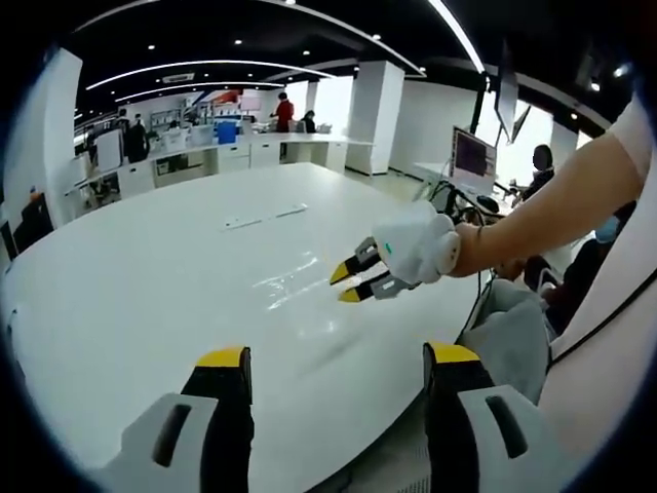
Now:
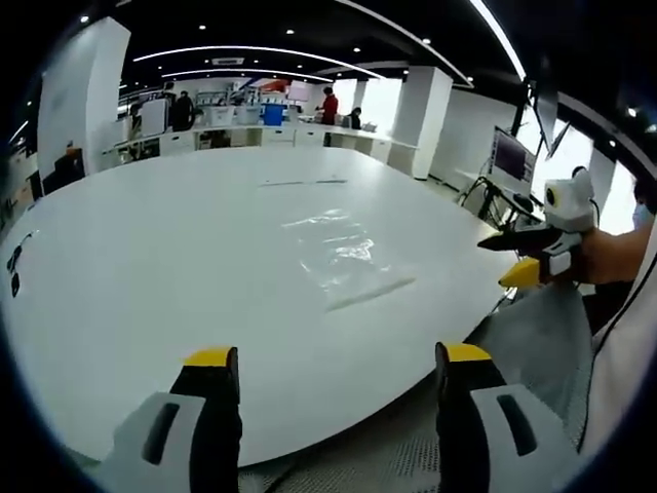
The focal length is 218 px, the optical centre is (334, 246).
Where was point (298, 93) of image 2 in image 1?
[250, 103]
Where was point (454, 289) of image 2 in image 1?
[424, 315]
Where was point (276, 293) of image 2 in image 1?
[263, 357]
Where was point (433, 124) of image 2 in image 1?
[388, 119]
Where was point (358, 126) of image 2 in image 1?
[313, 129]
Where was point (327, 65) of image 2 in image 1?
[278, 70]
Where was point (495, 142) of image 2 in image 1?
[454, 143]
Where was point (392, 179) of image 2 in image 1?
[352, 195]
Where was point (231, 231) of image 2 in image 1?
[206, 294]
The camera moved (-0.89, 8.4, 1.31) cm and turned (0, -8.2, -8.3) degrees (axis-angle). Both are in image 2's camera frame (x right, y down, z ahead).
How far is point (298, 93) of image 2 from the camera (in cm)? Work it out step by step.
In image 1: (250, 103)
Lens distortion: too large to triangulate
Estimated depth ≈ 464.6 cm
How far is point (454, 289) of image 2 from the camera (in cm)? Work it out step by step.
In image 1: (424, 315)
Lens distortion: too large to triangulate
Estimated depth ≈ 33.6 cm
